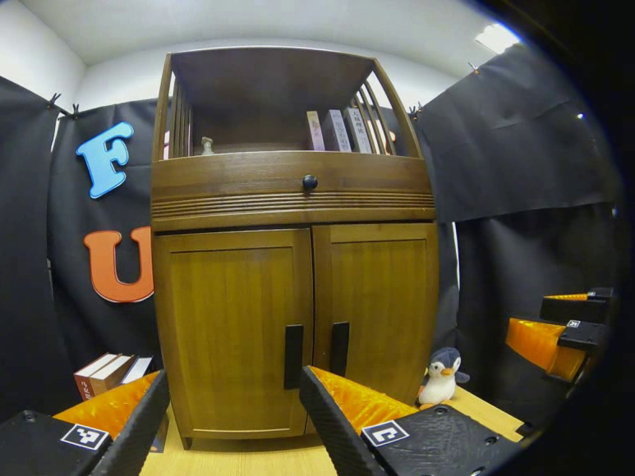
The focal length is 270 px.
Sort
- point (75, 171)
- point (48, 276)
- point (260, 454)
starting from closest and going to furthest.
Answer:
point (260, 454)
point (48, 276)
point (75, 171)

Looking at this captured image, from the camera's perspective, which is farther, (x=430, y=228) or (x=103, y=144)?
(x=103, y=144)

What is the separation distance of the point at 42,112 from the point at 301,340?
1.233m

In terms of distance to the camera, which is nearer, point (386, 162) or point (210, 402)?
point (210, 402)

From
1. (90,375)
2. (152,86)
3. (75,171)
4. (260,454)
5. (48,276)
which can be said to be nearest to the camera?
(90,375)

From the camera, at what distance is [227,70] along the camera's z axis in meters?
0.567

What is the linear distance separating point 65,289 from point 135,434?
984mm

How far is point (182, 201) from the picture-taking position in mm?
384

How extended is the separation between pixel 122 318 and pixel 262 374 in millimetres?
644

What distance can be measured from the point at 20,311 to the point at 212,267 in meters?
0.709

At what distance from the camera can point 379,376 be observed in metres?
0.460

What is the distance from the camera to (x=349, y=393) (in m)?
0.113

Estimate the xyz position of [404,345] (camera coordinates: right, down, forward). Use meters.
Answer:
(0.193, 0.234, 0.478)

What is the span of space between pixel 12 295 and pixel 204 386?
0.685 meters

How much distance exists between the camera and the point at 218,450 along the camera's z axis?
1.333ft

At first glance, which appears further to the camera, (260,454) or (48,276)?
(48,276)

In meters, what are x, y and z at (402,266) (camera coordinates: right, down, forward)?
(0.164, 0.056, 0.484)

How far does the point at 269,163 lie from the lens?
0.437 meters

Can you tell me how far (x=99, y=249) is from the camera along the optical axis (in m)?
0.678

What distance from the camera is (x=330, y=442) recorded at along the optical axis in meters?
0.086

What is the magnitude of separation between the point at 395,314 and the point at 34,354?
40.46 inches

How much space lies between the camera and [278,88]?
0.687m

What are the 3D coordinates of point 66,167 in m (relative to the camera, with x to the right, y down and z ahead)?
(-0.918, -0.353, 0.634)
